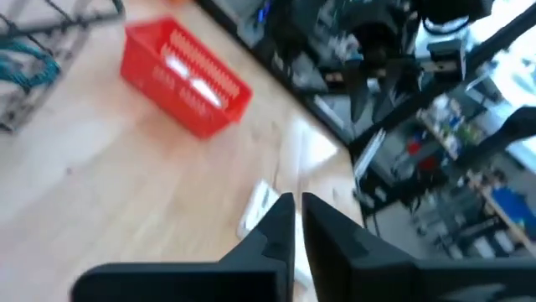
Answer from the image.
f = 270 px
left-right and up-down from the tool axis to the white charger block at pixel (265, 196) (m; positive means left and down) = 0.017, 0.111
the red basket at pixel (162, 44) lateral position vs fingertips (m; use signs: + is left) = 0.159
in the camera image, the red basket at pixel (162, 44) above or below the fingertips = above
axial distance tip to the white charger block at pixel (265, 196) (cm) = 20.5
